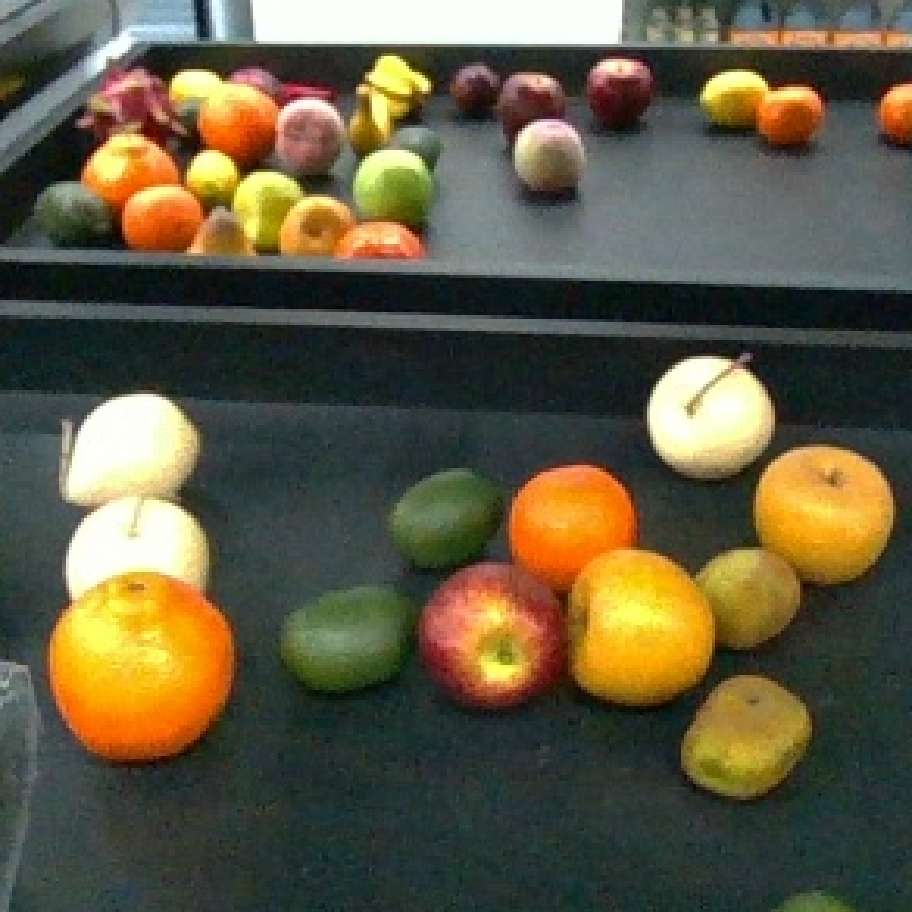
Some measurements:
Q: For a viewer looking at a mirror reflection of this photo, which item sits on the right-hand side, the red apple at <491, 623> or the orange at <142, 651>?
A: The orange.
Q: Because of the orange at <142, 651>, which side of the frame is the safe lane, left or right?
A: Right.
